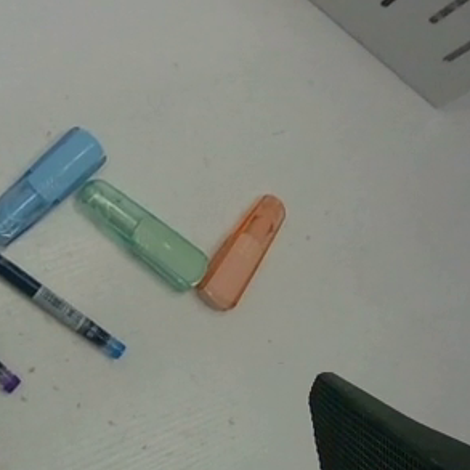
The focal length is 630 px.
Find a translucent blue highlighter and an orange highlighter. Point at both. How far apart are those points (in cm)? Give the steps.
Translucent blue highlighter: at (72, 159), depth: about 34.4 cm
Orange highlighter: at (238, 259), depth: about 37.6 cm
Offset across the image: about 10.8 cm
Depth offset = 37.6 - 34.4 = 3.2 cm
Straight-line distance = sqrt(offset across the image^2 + depth offset^2) = sqrt(10.8^2 + 3.2^2) = 11.3 cm
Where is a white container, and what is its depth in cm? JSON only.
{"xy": [451, 2], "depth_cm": 40.2}
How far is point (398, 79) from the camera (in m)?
0.472
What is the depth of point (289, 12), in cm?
44.1
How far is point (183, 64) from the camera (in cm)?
39.9
